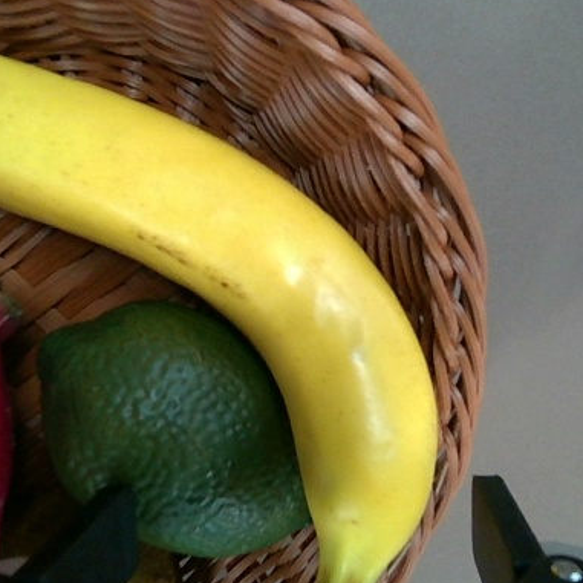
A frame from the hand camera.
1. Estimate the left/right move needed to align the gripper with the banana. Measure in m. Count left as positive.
0.054
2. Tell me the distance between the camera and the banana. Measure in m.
0.131
